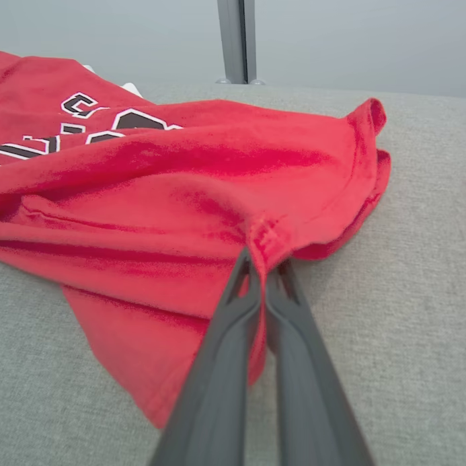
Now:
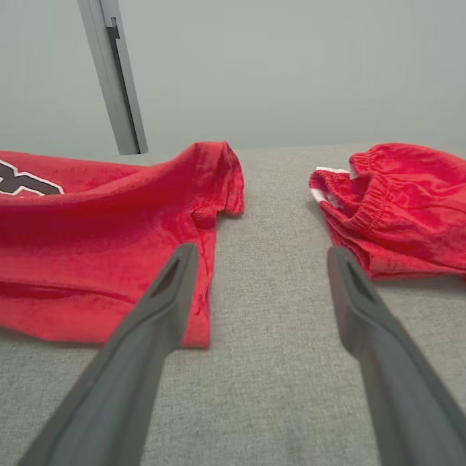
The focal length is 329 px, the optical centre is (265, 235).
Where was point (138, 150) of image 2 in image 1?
[245, 75]
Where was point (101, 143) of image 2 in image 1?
[206, 64]
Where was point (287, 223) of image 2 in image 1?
[449, 216]
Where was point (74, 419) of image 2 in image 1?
on the gripper
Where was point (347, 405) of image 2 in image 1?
out of view
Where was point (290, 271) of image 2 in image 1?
[454, 291]
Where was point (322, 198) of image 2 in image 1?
out of view
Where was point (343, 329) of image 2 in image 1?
on the gripper
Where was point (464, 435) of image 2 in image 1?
on the gripper
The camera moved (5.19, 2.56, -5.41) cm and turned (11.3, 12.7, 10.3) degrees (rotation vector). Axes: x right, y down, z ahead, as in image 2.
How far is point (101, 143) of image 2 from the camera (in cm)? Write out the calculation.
Same point in image 1: (206, 64)
Lens distortion: small
Corrected for the turn = (206, 64) rotated by (-11.3, -12.7, -10.3) degrees = (110, 150)
Parallax in x = 110 - 101 = 9 px, too small to triangulate
Estimated depth ≈ 69.7 cm
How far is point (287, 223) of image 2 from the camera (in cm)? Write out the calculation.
Same point in image 1: (449, 216)
Lens distortion: small
Corrected for the turn = (449, 216) rotated by (-11.3, -12.7, -10.3) degrees = (363, 256)
Parallax in x = 363 - 287 = 76 px
Pixels from centre = 363 - 265 = 98 px
Depth = (focal length * move right - pixels from centre * move ahead) / parallax = (329 * 5.19 - 98 * (-5.41)) / 76 = (1707.51 - (-530.18)) / 76 = 2237.69 / 76 = 29.4 cm
